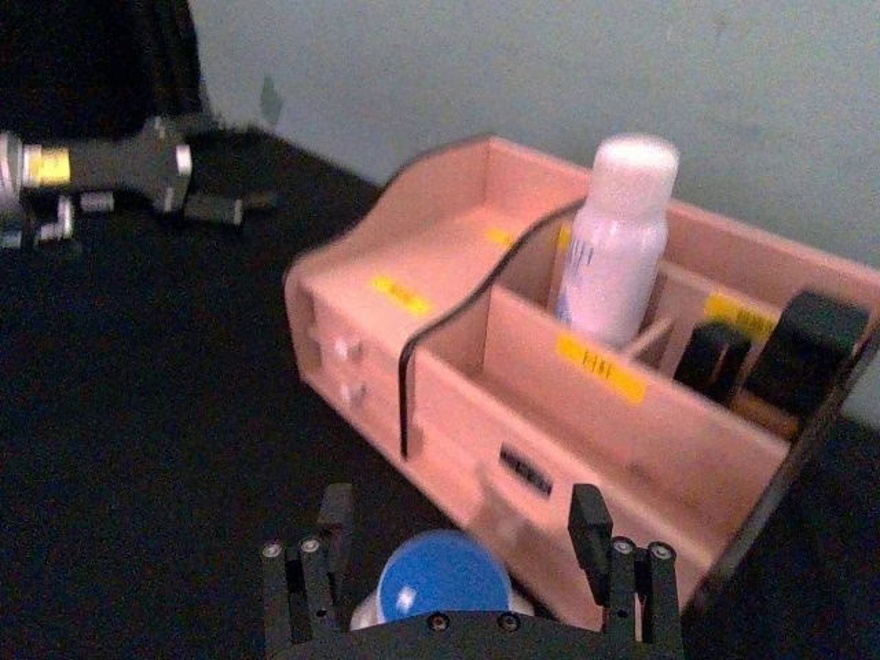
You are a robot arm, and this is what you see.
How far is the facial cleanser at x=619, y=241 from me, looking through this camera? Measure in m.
About 0.243m
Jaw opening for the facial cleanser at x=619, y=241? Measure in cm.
About 4.3cm
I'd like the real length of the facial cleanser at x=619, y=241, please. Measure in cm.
About 9.6cm
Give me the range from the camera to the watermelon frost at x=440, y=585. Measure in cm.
About 21.8cm
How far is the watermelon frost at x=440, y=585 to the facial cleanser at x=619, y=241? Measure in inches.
About 6.5in
